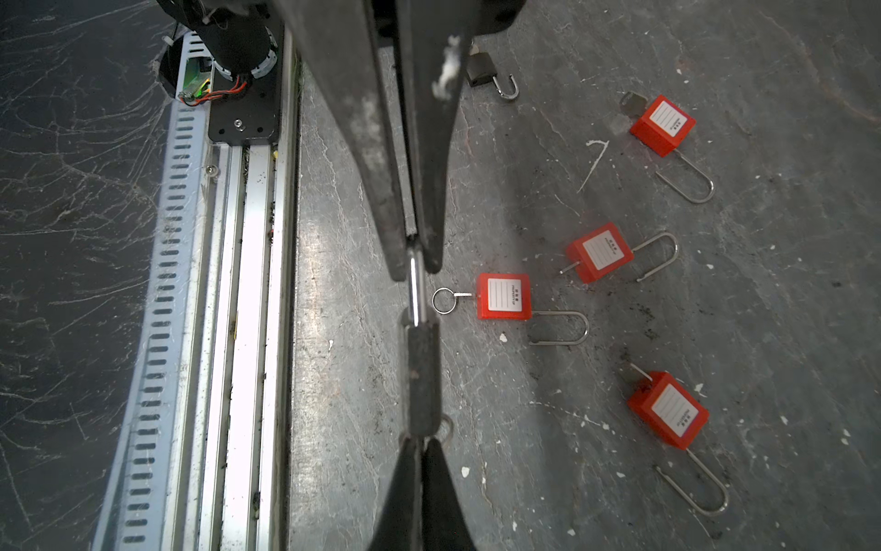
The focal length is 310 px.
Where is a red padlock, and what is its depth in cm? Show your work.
Pixel: (665, 125)
Opposite edges: (644, 112), (681, 141)
Span in the image = sqrt((681 - 644)**2 + (141 - 112)**2) = 47 px
Real span ~ 4.6 cm
Depth = focal length * real span / span in the image = 310 * 4.6 / 47 = 30.3 cm
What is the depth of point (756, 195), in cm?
32.3
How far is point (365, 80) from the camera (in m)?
0.066
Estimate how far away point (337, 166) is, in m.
0.328
